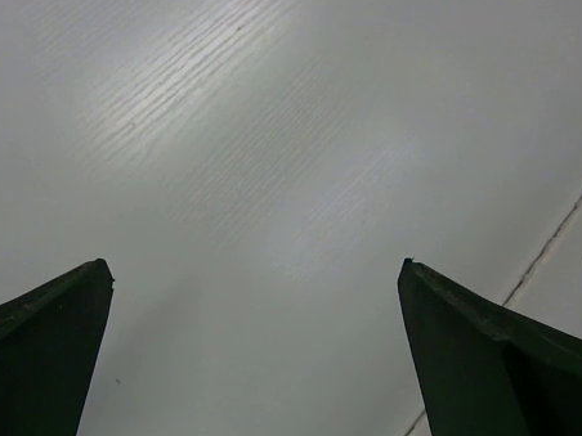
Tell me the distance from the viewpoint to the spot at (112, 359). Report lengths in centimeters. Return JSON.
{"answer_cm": 31.2}
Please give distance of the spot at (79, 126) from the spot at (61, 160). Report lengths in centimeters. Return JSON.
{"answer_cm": 2.3}
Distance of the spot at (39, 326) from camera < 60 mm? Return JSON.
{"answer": false}
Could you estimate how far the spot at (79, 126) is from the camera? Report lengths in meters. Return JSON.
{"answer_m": 0.298}
